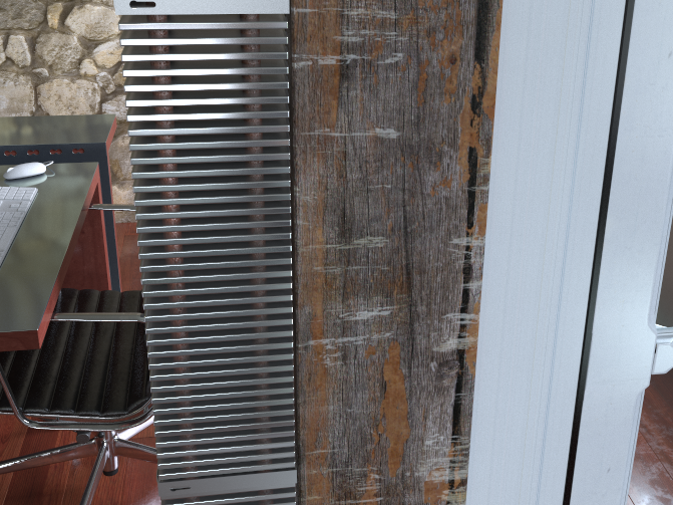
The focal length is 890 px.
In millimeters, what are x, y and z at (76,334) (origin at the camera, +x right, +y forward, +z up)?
(-621, 2195, -194)

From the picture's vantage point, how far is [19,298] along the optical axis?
5.79ft

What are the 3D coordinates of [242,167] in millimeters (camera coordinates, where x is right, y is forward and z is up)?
(-68, 643, 62)

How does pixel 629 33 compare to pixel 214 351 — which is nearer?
pixel 629 33

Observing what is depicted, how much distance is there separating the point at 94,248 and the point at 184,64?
6.48ft

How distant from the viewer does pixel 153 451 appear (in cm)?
226

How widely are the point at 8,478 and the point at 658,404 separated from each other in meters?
2.01

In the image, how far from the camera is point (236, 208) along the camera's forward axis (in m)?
0.66

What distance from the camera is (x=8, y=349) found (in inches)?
65.9

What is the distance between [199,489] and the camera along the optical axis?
0.76 metres

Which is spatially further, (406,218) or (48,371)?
(48,371)

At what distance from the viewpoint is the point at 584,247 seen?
2.38 ft

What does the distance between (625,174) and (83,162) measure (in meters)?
2.14

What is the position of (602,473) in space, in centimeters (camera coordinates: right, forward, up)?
(25, 84, -21)

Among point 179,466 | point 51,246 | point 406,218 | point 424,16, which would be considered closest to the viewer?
point 424,16

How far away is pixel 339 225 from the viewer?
26.8 inches

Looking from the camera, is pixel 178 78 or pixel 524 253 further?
pixel 524 253

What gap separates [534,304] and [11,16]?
125 inches

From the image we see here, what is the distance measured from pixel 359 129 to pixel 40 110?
3.22 meters

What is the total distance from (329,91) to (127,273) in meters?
2.91

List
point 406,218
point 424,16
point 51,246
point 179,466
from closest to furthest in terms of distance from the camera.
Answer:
point 424,16 < point 406,218 < point 179,466 < point 51,246

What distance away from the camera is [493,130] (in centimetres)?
67

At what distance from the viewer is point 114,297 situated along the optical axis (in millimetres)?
2381
